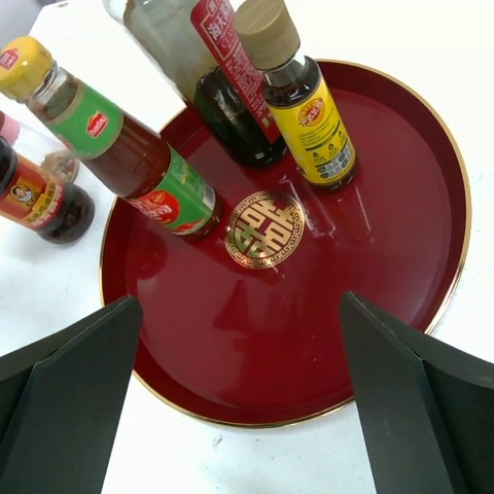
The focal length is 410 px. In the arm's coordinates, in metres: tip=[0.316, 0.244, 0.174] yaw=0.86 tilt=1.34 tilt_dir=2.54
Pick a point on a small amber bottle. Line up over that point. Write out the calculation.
Small amber bottle: at (295, 92)
Where the gripper would land: (338, 366)
Gap right in the image ≈ 0.017 m (measured parallel to the ground, though from here the point appears left of the landing spot)
Gap up in the image ≈ 0.133 m
Image right, in the arm's axes = (cos(yaw), sin(yaw)) = (cos(0.86), sin(0.86)) = (0.652, 0.758)
Image up, in the arm's axes = (-sin(yaw), cos(yaw)) = (-0.758, 0.652)
Move = gap right × image right + gap up × image up = 0.017 × (0.652, 0.758) + 0.133 × (-0.758, 0.652) = (-0.090, 0.100) m
Goal = tip + move = (0.316, 0.244) + (-0.090, 0.100) = (0.226, 0.344) m
Distance to move = √((-0.090)² + 0.100²) = 0.135 m
Lined up before the move (within 0.02 m)? 0.135 ≥ 0.02, so no
